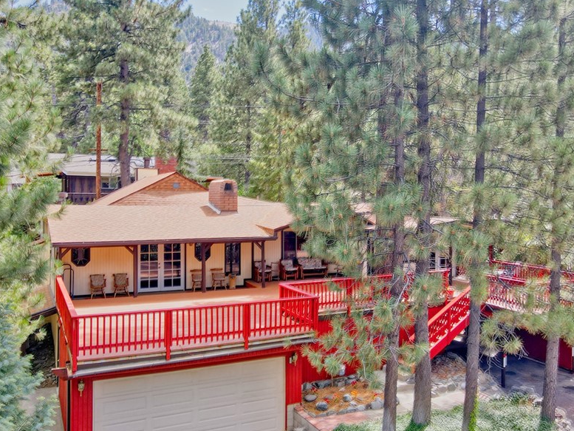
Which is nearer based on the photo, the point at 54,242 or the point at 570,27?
the point at 570,27

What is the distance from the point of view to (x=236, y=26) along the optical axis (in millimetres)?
29579

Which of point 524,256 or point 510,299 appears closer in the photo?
point 524,256

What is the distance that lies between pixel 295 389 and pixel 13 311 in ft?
21.5

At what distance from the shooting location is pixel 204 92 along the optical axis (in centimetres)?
4159

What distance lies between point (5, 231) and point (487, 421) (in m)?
9.66

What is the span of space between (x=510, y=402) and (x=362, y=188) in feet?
21.3

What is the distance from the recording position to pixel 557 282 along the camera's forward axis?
9.13m

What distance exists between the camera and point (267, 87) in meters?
8.89

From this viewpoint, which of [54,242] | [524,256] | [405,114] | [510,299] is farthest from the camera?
[510,299]

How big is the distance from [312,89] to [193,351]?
18.2 ft

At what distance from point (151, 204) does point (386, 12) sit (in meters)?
12.0

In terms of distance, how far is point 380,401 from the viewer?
36.0 ft

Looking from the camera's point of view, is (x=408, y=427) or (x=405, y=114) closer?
(x=405, y=114)

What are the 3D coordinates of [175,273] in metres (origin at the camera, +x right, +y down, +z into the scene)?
(-3.28, 1.71, 13.89)

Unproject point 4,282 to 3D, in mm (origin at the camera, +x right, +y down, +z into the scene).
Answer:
(-4118, 973, 6900)

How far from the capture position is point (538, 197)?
8531 millimetres

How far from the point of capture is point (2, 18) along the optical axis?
8665 mm

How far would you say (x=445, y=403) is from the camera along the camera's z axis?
11016 mm

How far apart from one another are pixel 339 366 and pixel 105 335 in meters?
4.51

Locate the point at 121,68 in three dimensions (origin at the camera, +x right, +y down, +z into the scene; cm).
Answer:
(-783, -697, 2195)

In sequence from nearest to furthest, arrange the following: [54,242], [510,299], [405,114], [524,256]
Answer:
[405,114], [524,256], [54,242], [510,299]

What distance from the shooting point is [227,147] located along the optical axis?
98.0ft
